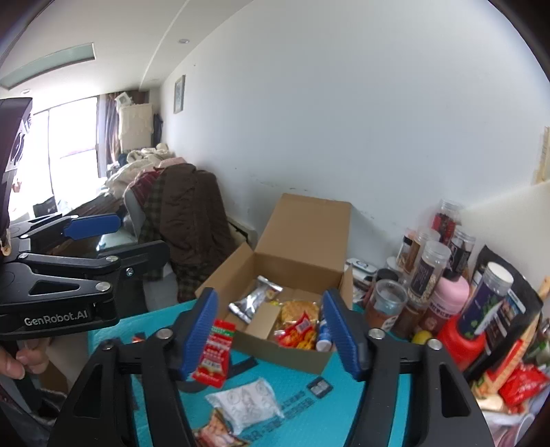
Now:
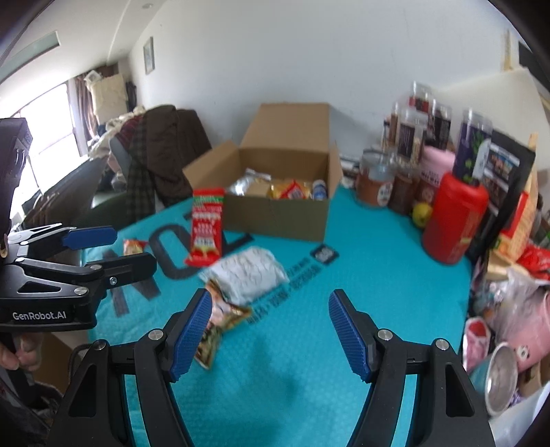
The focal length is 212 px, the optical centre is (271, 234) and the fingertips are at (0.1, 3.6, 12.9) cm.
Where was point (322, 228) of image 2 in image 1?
[322, 366]
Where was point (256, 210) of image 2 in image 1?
[263, 347]
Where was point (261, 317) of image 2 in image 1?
[256, 439]
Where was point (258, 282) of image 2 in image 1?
[258, 416]
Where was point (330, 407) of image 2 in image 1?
out of view
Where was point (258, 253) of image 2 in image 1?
[260, 389]
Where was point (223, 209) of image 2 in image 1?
[233, 342]
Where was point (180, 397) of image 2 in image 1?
out of view
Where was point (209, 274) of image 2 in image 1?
[215, 403]
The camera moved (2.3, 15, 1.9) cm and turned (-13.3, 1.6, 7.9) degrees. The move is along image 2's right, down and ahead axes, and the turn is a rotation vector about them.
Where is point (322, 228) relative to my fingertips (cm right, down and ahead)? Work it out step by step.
In image 1: (322, 366)
Lens distortion: too large to triangulate
Estimated depth ≈ 33.6 cm
Right of the camera ≈ 8.3 cm
Down from the camera ≈ -0.9 cm
From the fingertips = (right, down, depth) - fingertips = (8.3, -0.9, 33.6) - (0.1, 3.6, 12.9) = (8.2, -4.5, 20.7) cm
Between the fingers? no
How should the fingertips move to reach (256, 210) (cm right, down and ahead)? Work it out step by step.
In image 1: (263, 347)
Lens distortion: too large to triangulate
Estimated depth ≈ 33.7 cm
Right of the camera = (x - centre x) × depth / focal length = (256 - 271) × 33.7 / 212 = -2.4 cm
Down from the camera = (y - centre y) × depth / focal length = (210 - 234) × 33.7 / 212 = -3.8 cm
From the fingertips = (right, down, depth) - fingertips = (-2.4, -3.8, 33.7) - (0.1, 3.6, 12.9) = (-2.5, -7.4, 20.8) cm
Between the fingers? no
